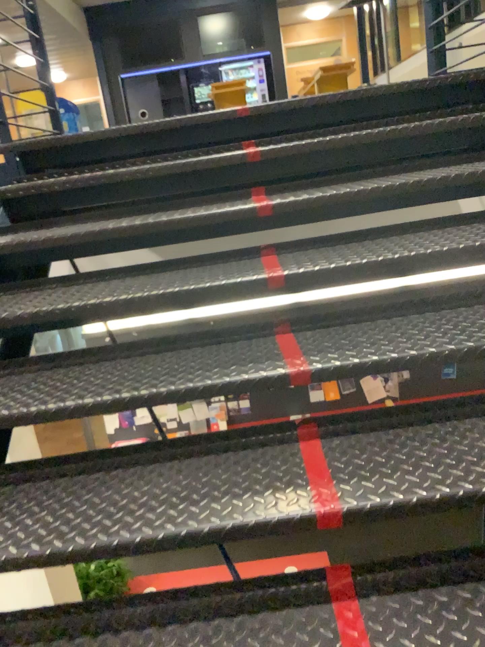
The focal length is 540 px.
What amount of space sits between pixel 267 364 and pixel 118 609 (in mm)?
610

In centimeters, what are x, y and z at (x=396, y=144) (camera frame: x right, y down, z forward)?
(60, -67, 209)

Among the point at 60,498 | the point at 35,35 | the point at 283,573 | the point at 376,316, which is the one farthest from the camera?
the point at 35,35

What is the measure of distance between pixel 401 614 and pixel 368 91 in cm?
196

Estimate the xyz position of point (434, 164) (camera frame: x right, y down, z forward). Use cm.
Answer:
(70, -55, 196)

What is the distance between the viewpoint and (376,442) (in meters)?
1.21

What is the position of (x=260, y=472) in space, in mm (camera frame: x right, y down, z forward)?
(41, 336, 1164)

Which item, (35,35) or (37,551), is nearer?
(37,551)

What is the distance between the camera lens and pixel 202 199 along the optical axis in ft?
6.53

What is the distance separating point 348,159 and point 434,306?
779mm

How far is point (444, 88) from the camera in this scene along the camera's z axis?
2.19 m

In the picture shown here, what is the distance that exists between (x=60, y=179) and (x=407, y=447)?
157cm

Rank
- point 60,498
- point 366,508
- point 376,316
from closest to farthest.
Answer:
point 366,508, point 60,498, point 376,316

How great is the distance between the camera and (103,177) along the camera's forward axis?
6.68 feet

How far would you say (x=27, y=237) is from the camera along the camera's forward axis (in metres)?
1.78

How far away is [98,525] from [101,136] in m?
1.74

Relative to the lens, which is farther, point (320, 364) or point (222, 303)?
point (222, 303)

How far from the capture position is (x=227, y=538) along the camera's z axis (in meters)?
1.03

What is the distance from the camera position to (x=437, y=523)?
1.05m

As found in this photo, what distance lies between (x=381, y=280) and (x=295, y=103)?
4.01 feet

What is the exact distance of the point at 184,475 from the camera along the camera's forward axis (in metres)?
1.20

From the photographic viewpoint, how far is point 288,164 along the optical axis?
2061 mm

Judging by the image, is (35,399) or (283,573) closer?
(283,573)
